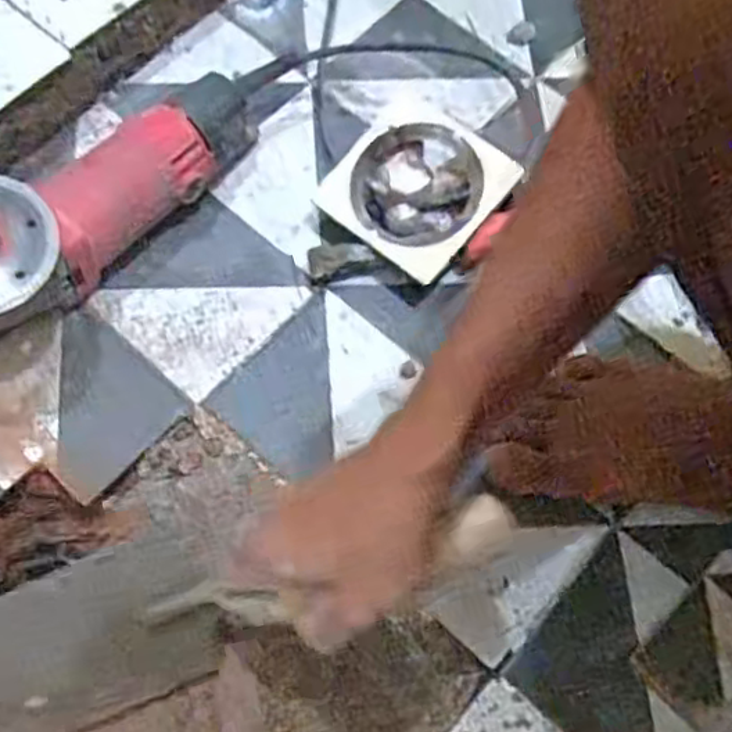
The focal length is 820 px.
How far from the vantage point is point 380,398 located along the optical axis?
550mm

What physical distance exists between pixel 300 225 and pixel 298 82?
124 mm

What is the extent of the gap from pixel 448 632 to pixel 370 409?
151 mm

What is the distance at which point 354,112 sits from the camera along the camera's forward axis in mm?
655

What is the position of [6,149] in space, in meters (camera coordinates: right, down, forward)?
(-0.258, -0.152, 0.572)

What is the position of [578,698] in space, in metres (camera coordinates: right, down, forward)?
(0.123, 0.198, 0.486)

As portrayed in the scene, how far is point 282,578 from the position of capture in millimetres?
394

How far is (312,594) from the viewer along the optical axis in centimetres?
39.0

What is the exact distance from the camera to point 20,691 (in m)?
0.429

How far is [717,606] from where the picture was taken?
1.698 ft

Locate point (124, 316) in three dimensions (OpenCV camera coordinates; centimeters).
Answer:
(-16.9, -3.2, 55.3)

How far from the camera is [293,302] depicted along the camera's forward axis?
572 mm

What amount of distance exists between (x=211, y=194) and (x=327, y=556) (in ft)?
1.043

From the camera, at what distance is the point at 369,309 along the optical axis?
0.590 m

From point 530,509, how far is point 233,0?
46.0 cm

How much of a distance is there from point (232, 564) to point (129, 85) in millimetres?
398

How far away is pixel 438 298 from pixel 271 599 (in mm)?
266

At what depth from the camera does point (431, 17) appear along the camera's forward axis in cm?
70.2
